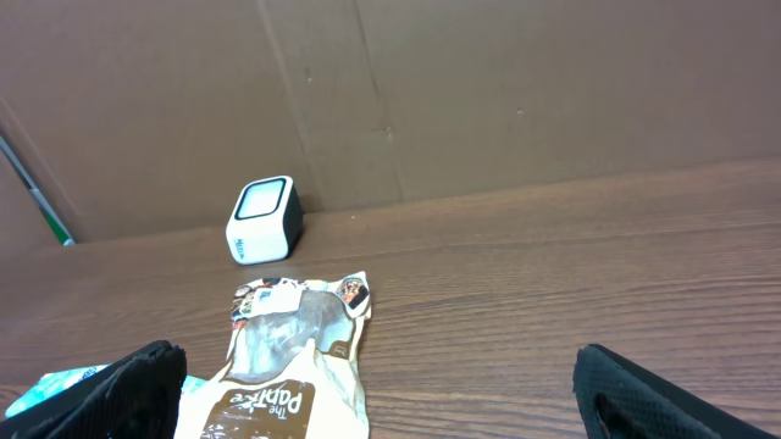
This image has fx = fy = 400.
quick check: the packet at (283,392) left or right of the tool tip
Left
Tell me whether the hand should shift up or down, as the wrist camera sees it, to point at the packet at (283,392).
Down
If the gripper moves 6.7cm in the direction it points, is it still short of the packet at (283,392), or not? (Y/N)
Y
